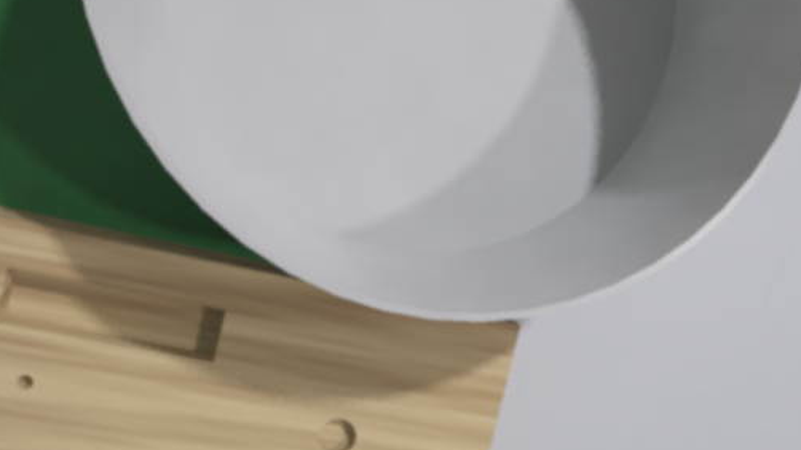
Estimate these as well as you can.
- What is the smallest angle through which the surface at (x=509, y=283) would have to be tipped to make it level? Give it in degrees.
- 87 deg
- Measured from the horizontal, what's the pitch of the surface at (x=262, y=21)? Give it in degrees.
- 0 deg
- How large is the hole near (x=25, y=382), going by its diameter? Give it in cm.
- 0.5 centimetres
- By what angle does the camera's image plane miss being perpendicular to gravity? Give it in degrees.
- 9 deg
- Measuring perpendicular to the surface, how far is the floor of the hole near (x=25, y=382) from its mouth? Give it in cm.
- 0.5 centimetres
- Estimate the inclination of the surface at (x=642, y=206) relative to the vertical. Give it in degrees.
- 5 deg
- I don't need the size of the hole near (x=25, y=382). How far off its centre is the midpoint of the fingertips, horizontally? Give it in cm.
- 10.3 centimetres
